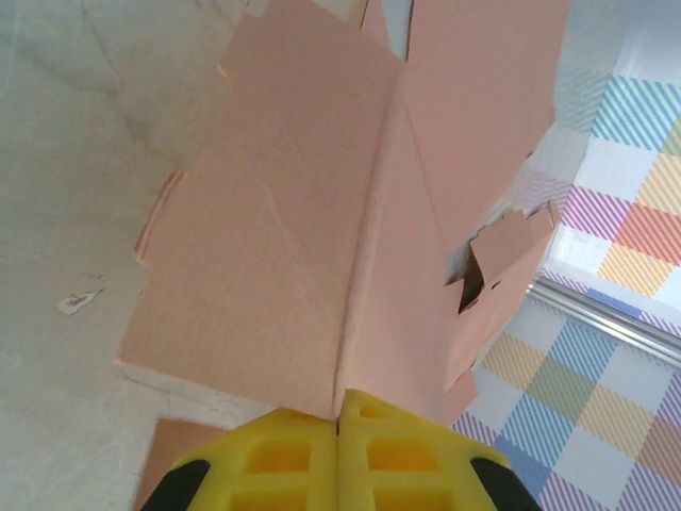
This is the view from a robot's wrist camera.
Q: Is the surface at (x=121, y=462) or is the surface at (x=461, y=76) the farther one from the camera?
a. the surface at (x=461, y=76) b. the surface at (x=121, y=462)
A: a
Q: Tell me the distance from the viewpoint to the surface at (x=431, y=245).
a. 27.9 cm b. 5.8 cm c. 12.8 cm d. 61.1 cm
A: a
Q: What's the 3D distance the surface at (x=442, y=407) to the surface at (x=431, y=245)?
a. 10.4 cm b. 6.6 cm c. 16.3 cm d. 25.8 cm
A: d
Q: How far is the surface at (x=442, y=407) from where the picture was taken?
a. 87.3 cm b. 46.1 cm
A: b
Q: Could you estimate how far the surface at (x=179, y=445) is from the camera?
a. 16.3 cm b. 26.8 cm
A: a
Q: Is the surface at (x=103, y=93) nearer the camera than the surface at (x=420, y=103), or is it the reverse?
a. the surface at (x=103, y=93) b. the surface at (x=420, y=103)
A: a
